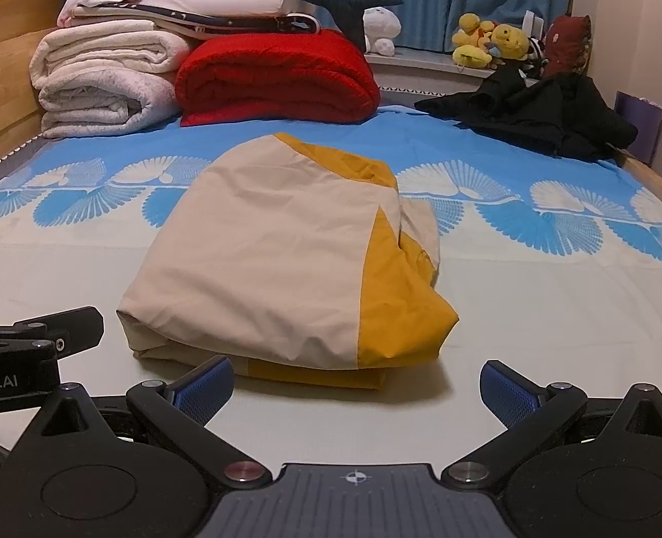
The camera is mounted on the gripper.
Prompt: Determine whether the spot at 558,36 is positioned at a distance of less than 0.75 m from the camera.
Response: No.

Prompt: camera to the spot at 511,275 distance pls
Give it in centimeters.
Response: 46.8 cm.

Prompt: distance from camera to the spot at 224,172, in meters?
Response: 0.485 m.

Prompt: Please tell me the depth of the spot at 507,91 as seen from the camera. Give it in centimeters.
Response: 105.2 cm.

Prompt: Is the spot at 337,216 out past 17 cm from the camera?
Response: Yes.

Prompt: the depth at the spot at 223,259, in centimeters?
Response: 35.3 cm.

